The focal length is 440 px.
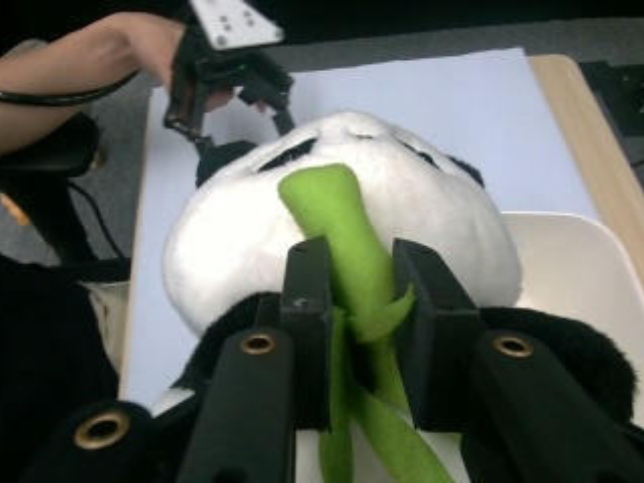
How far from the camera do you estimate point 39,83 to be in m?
0.426

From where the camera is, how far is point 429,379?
0.253ft

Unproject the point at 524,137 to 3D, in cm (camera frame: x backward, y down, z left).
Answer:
(-53.5, -12.6, -24.6)

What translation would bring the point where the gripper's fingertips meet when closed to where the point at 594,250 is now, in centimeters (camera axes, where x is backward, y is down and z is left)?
(-21.3, 0.0, -19.5)

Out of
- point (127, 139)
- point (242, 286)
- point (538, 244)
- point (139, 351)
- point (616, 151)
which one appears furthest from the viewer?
point (127, 139)

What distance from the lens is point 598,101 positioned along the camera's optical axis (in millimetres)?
1417

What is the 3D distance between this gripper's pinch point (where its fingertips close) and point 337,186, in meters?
0.021

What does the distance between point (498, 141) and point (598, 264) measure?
24.9 centimetres

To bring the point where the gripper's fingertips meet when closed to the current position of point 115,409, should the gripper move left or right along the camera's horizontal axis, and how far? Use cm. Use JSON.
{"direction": "left", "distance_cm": 3.5}

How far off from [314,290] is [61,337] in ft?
1.668

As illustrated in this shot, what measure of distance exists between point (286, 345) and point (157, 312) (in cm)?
40.9

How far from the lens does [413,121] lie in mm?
549

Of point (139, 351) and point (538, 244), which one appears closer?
point (538, 244)

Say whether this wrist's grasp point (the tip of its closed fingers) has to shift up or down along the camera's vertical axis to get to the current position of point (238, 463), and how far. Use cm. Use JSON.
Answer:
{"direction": "down", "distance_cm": 1.8}

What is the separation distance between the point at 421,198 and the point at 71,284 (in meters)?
0.563

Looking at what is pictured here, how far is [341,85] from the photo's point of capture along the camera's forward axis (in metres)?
0.579

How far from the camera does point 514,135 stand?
536mm

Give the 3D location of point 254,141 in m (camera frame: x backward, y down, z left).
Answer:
(-0.539, -0.123, 0.083)

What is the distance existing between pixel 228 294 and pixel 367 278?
1.94 inches

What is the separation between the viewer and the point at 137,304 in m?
0.444

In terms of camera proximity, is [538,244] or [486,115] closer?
[538,244]

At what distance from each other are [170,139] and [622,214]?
0.544 m

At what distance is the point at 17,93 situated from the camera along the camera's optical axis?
1.373 ft

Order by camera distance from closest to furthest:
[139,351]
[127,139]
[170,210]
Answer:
1. [139,351]
2. [170,210]
3. [127,139]

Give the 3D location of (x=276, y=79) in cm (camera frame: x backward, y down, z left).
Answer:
(-42.0, -15.6, 4.4)

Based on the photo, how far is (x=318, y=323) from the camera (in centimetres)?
7.4

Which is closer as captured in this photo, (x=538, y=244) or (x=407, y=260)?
(x=407, y=260)
